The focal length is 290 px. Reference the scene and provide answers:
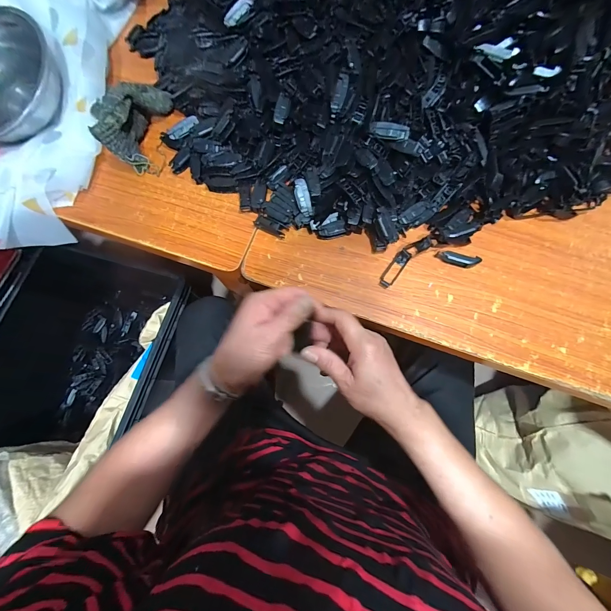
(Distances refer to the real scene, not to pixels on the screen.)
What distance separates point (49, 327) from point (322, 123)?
2.859 feet

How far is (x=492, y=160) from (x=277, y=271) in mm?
313

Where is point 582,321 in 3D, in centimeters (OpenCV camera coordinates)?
(35.0, 2.1, 36.8)

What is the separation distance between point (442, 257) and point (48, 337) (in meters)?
0.976

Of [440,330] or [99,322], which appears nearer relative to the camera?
[440,330]

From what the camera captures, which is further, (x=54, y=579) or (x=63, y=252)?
(x=63, y=252)

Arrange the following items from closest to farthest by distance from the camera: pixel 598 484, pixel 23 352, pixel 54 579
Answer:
pixel 54 579, pixel 598 484, pixel 23 352

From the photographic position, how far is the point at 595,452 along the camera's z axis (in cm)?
58.0

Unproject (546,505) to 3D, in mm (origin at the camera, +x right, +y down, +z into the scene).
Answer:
(549, 458, 666)

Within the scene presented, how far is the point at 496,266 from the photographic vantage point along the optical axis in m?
0.392

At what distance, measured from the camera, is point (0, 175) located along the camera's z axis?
430mm

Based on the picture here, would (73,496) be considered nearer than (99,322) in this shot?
Yes

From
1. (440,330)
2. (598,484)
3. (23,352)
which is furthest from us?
(23,352)

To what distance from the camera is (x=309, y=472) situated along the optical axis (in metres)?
0.378

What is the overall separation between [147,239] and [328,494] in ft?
1.335

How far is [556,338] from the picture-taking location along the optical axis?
1.189ft

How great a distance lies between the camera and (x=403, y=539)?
10.55 inches

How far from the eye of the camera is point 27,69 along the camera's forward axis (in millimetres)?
466

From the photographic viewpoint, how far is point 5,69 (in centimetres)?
46.1

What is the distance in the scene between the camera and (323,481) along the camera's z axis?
36.5cm

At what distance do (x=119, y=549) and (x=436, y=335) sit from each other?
386mm

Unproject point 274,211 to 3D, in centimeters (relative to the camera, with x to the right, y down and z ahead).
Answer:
(-4.3, -13.0, 40.6)

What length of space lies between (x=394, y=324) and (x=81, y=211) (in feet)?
1.568
